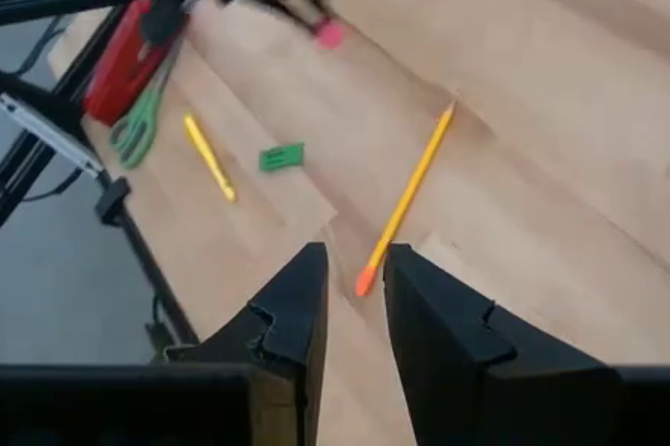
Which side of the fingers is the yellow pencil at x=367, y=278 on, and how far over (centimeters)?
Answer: right: 3.4 centimeters
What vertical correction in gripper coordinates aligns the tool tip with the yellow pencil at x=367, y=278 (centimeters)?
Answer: down: 16.7 centimeters
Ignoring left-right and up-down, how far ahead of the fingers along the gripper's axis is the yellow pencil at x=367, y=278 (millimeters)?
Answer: 261 millimeters
